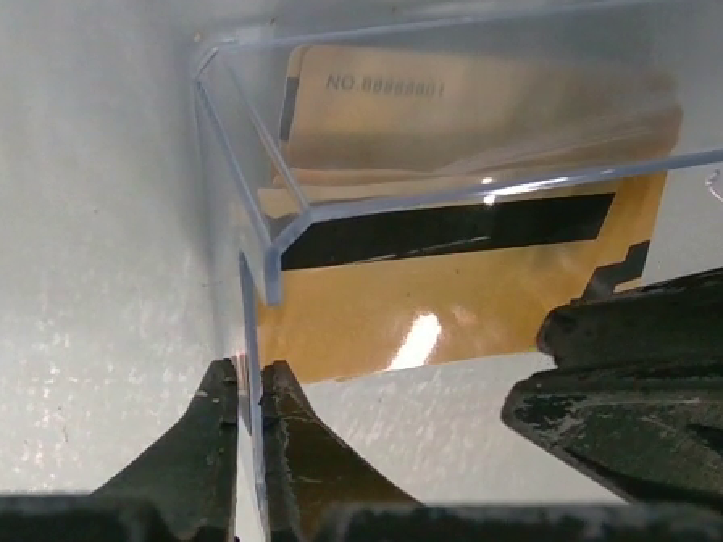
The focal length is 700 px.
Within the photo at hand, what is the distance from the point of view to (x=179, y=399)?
17.5 centimetres

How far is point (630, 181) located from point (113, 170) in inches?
4.72

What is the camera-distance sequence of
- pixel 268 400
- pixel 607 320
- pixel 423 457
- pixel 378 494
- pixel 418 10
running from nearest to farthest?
1. pixel 378 494
2. pixel 268 400
3. pixel 418 10
4. pixel 607 320
5. pixel 423 457

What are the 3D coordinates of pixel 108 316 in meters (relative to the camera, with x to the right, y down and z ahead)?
(-0.058, 0.010, 0.152)

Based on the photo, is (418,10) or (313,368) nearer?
(418,10)

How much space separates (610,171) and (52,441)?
0.152m

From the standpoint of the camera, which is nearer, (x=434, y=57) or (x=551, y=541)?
(x=551, y=541)

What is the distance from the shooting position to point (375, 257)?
156mm

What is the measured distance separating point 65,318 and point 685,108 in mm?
153

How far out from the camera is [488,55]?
148mm

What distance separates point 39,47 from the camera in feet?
0.376

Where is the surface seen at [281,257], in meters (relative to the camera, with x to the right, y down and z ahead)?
(-0.017, -0.003, 0.147)

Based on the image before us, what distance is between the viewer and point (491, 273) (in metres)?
0.171

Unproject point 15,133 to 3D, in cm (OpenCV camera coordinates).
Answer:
(-6.4, -2.6, 12.1)

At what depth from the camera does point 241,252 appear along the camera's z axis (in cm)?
15.3

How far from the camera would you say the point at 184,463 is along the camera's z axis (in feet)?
0.285

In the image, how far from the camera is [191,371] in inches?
6.71

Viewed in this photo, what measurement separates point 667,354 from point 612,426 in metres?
0.026

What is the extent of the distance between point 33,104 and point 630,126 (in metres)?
0.132

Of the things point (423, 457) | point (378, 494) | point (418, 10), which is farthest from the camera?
point (423, 457)

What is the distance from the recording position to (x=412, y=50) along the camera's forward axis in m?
0.141

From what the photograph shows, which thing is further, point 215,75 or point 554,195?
point 554,195
